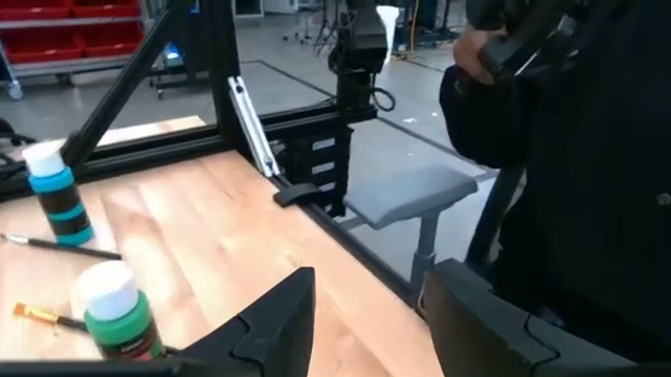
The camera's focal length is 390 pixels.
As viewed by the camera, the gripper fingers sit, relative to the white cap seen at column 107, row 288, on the right.
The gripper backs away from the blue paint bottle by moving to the right.
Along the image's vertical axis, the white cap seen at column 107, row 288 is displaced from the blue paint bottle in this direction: down.
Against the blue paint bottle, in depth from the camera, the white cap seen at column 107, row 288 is closer.
